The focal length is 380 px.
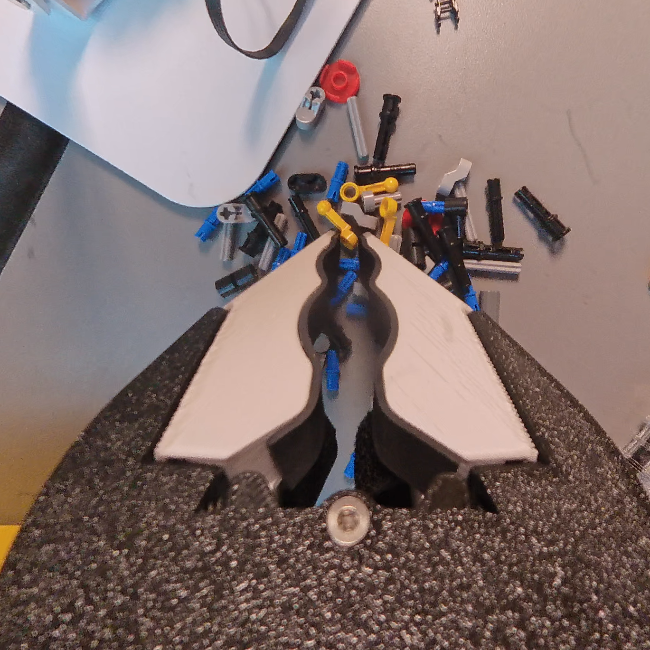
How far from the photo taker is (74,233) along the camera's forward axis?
0.559ft

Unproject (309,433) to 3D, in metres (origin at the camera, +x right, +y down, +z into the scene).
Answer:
(-0.002, 0.019, 0.074)

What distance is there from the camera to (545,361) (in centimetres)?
14.8

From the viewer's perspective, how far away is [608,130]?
12.8 cm

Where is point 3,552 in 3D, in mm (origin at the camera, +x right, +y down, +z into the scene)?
(-123, 85, 172)

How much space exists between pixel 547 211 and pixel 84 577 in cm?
15.8

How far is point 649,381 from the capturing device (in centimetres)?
14.2

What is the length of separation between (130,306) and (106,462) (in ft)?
0.39

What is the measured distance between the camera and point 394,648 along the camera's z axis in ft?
0.15

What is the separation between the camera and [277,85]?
142mm

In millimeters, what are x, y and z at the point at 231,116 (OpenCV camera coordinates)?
(-37, -85, 147)

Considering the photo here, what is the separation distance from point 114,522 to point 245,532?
0.02 meters

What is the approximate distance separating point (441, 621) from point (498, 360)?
5.0 cm

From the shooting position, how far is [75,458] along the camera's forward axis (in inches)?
2.76

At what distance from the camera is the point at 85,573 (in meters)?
0.06

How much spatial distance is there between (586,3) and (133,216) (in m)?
0.20

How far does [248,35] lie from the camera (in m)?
0.14
